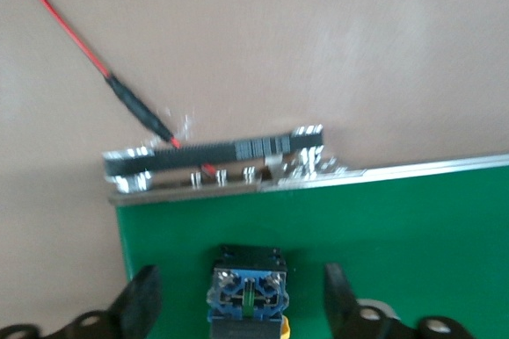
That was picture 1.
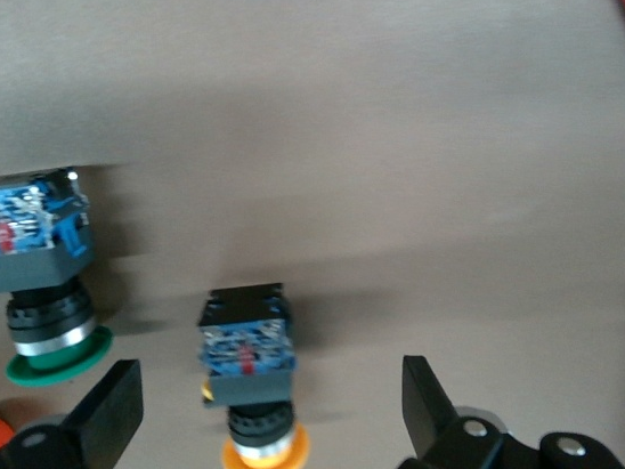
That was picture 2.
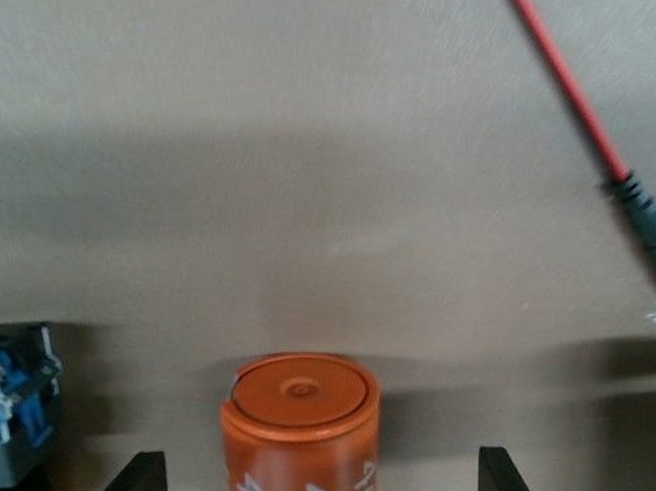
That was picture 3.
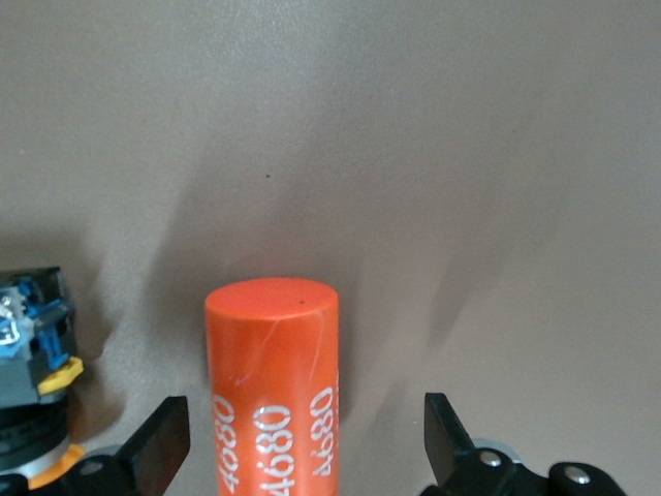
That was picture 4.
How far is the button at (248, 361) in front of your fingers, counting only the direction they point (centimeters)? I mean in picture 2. About 0.8 cm along the axis.
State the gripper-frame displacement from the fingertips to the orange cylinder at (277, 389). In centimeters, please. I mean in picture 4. Looks like 0.7 cm to the left, 2.4 cm up and 3.9 cm back.
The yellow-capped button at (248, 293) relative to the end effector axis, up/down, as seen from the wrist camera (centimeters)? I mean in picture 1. It's 0.6 cm down.
